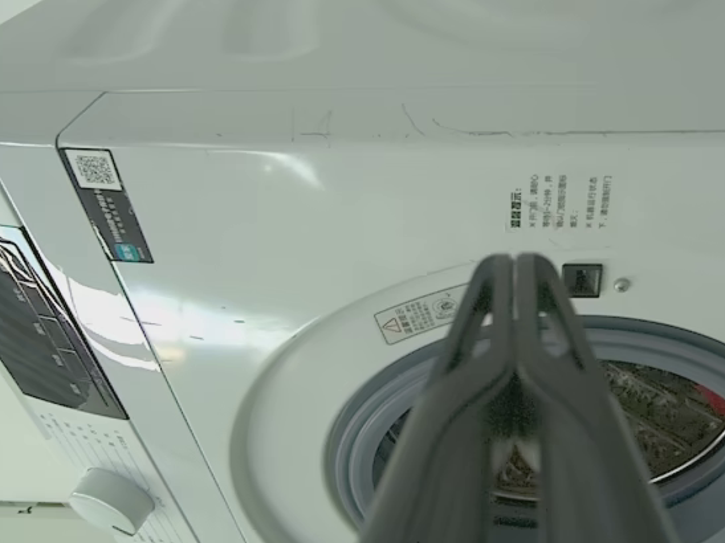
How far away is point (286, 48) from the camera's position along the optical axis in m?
0.39

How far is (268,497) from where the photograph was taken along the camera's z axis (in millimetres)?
522

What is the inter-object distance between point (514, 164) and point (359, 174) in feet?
0.23

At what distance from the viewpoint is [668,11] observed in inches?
15.37

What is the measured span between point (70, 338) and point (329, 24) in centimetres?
24.2

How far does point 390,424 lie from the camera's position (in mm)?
445

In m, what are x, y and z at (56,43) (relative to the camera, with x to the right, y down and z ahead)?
(-0.183, -0.140, 0.433)

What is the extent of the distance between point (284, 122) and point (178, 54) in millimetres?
122

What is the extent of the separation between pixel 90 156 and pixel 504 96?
0.19 meters

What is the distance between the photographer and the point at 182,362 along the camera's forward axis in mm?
411

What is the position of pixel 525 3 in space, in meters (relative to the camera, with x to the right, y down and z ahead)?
(0.110, -0.186, 0.427)

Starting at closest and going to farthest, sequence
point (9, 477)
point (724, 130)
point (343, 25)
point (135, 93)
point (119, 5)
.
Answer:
point (724, 130) < point (135, 93) < point (343, 25) < point (119, 5) < point (9, 477)

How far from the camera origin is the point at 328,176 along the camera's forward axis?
30.9 cm

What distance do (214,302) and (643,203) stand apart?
9.10 inches

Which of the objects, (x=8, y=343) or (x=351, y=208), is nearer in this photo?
(x=351, y=208)

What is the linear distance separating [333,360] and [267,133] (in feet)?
0.53

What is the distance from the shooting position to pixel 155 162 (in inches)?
12.67

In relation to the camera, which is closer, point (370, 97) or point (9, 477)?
point (370, 97)

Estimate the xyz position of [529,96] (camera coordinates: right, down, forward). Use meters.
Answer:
(0.081, -0.087, 0.307)

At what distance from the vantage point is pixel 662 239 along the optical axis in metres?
0.29

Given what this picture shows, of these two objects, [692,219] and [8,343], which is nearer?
[692,219]

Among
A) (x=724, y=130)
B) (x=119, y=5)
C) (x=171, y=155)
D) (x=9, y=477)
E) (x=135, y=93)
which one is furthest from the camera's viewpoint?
(x=9, y=477)

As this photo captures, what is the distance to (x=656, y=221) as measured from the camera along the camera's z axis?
0.29 metres
